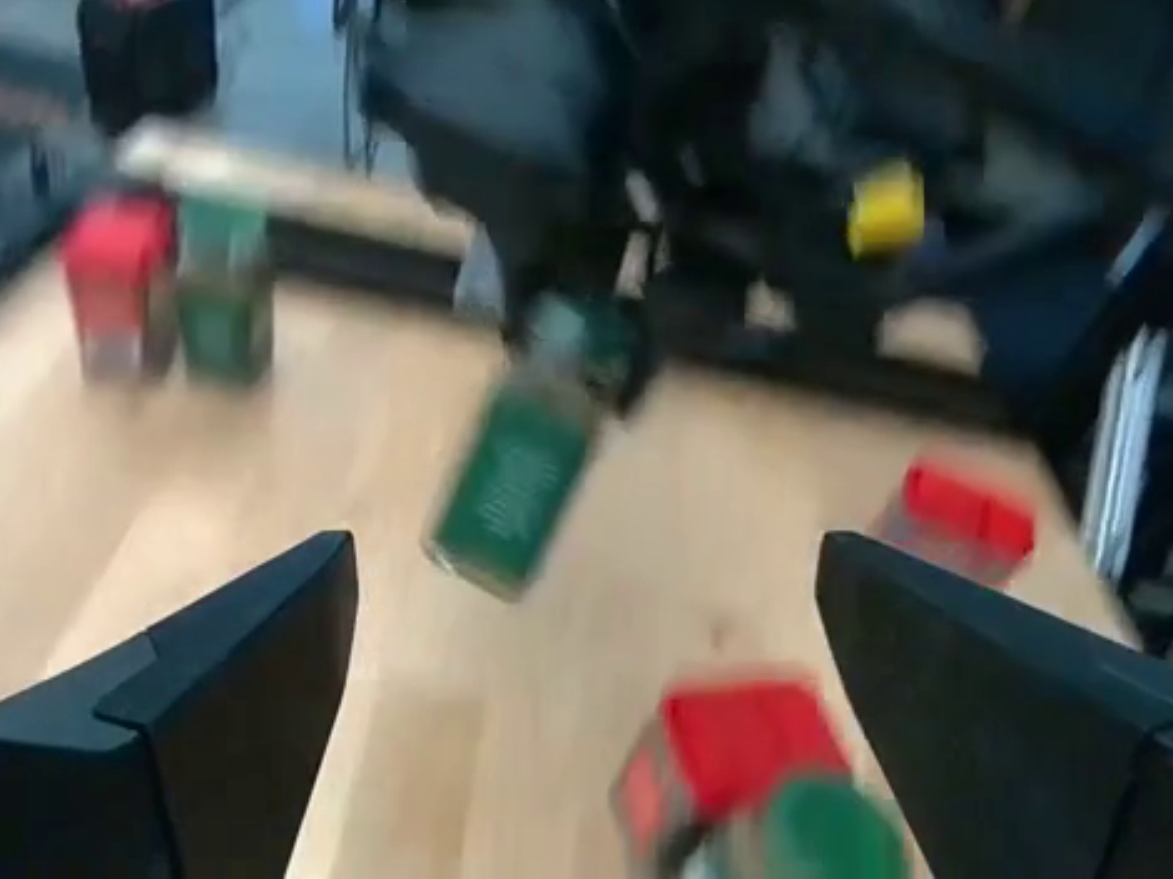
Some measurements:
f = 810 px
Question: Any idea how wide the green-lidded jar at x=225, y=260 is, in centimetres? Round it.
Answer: I'd put it at 5 cm.

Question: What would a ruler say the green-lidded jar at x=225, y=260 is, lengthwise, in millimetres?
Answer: 104 mm or so.

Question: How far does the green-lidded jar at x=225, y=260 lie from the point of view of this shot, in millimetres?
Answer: Maybe 422 mm.

